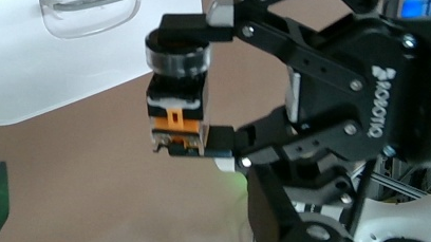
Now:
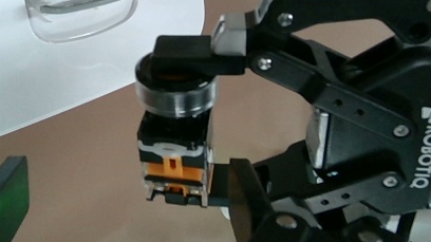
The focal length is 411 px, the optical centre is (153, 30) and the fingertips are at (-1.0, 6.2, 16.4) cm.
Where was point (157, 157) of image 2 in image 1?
[162, 111]
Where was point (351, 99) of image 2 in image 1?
[316, 60]
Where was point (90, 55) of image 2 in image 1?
[98, 50]
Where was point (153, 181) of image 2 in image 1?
[159, 134]
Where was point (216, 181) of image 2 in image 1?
[211, 137]
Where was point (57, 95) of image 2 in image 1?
[69, 86]
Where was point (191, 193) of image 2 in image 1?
[190, 146]
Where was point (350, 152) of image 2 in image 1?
[319, 107]
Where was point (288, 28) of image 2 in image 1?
[266, 2]
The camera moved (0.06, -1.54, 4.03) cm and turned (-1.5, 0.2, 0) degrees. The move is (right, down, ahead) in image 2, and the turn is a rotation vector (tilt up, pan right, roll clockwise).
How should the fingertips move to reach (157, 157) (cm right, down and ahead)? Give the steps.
In image 1: (162, 111)
Lens distortion: small
Without the rotation = (162, 111) rotated by (1.5, -0.2, 0) degrees = (161, 100)
Shift in y = 100 − 157 = -57 px
Pixels from centre = 100 − 30 = 70 px
Depth = (focal length × move down − pixels from centre × move ahead) / shift = (411 × (-1.54) − 70 × 4.03) / (-57) = (-632.94 − 282.1) / (-57) = -915.04 / (-57) = 16.1 cm
Right of the camera = (x − centre x) × depth / focal length = (157 − 153) × 16.1 / 411 = 0.2 cm
Down from the camera = (y − centre y) × depth / focal length = (157 − 30) × 16.1 / 411 = 5.0 cm
Offset = (right, down, depth) − fingertips = (0.2, 5.0, 16.1) − (-1.0, 6.2, 16.4) = (1.2, -1.2, -0.3) cm
If I closed now, would that point be between the fingertips? maybe
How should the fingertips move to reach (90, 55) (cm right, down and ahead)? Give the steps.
In image 1: (98, 50)
Lens distortion: small
Without the rotation = (98, 50) rotated by (1.5, -0.2, 0) degrees = (97, 39)
Shift in y = 39 − 55 = -16 px
Pixels from centre = 39 − 30 = 9 px
Depth = (focal length × move down − pixels from centre × move ahead) / shift = (411 × (-1.54) − 9 × 4.03) / (-16) = (-632.94 − 36.27) / (-16) = -669.21 / (-16) = 41.8 cm
Right of the camera = (x − centre x) × depth / focal length = (90 − 153) × 41.8 / 411 = -6.4 cm
Down from the camera = (y − centre y) × depth / focal length = (55 − 30) × 41.8 / 411 = 2.5 cm
Offset = (right, down, depth) − fingertips = (-6.4, 2.5, 41.8) − (-1.0, 6.2, 16.4) = (-5.4, -3.7, 25.4) cm
If I closed now, would that point be between the fingertips? no
